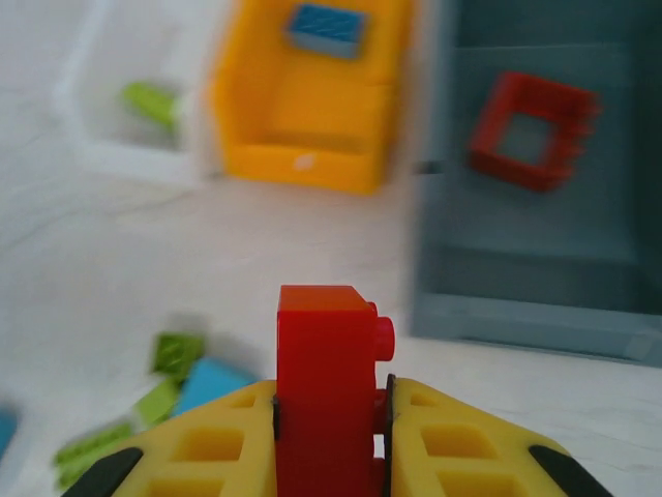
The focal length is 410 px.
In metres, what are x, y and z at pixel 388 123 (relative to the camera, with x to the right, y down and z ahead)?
(0.044, -0.089, 0.288)

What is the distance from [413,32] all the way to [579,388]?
29.2 cm

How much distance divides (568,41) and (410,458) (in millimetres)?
356

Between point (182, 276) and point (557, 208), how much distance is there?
290 mm

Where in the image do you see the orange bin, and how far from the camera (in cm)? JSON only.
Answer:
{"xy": [310, 135], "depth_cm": 33.9}

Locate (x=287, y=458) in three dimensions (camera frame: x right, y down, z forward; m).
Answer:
(-0.008, 0.042, 0.081)

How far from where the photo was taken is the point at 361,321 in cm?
7.9

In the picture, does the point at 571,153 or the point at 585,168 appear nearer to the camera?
the point at 571,153

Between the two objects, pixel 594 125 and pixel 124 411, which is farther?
pixel 124 411

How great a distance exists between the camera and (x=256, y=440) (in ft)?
0.21

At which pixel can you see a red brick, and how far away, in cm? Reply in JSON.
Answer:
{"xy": [326, 362], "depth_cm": 8.0}

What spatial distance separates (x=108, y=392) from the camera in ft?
1.06

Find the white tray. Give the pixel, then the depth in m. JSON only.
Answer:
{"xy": [114, 155], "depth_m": 0.327}

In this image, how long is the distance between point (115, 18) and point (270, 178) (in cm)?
20.3

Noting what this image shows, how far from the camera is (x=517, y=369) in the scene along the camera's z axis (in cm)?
26.7

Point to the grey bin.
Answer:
(538,300)

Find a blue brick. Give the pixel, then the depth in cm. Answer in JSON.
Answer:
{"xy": [326, 29], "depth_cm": 33.5}

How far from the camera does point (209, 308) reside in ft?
1.06

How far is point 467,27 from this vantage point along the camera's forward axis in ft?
1.02

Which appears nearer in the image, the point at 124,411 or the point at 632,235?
the point at 632,235

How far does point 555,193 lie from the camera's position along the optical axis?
287 millimetres

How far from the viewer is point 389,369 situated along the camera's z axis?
0.28 metres
